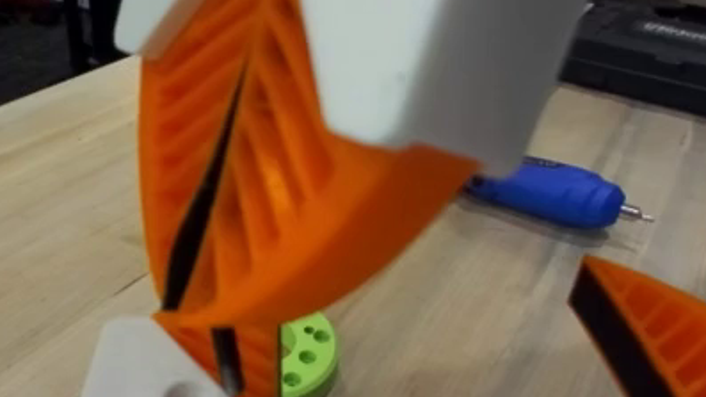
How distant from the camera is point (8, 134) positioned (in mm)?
605

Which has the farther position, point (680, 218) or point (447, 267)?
point (680, 218)

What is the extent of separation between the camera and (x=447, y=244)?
0.516 metres

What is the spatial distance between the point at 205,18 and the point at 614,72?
2.410ft

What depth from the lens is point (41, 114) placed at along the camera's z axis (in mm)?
645

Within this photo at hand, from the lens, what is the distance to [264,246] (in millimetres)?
130

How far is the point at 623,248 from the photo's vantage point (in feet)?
1.757

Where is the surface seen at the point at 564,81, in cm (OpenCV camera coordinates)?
(25.2, -14.0, 83.3)

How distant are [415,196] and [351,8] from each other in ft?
0.110

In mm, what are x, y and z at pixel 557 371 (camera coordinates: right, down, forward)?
(125, 107, 411)

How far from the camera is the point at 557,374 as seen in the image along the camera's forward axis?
1.342 feet

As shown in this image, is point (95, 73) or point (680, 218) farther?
point (95, 73)

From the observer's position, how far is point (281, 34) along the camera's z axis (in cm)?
12.9

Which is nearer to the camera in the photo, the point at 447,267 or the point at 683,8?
the point at 447,267

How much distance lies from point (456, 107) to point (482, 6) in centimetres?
1.5

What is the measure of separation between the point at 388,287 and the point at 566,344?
0.393 ft

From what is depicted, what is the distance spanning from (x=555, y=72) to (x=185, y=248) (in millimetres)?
86

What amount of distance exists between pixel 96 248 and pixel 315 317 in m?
0.186

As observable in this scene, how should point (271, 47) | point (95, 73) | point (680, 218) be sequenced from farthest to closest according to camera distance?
1. point (95, 73)
2. point (680, 218)
3. point (271, 47)

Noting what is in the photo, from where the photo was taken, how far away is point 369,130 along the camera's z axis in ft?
0.335

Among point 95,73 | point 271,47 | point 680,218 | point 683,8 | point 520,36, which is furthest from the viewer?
point 683,8

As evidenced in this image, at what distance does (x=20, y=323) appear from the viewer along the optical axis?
393 mm

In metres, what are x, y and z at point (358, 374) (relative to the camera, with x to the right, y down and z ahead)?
(0.003, 0.107, 0.390)
